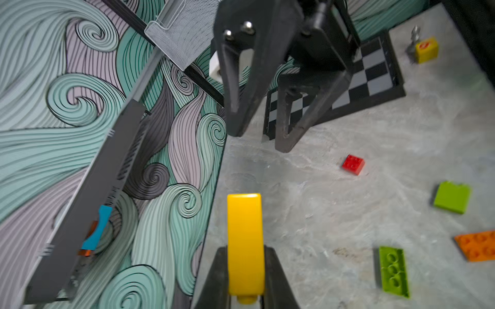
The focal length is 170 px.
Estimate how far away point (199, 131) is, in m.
0.764
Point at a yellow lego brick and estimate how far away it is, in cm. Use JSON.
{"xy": [245, 217], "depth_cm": 8.3}
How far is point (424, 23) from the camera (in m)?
0.416
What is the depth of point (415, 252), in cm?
28.3
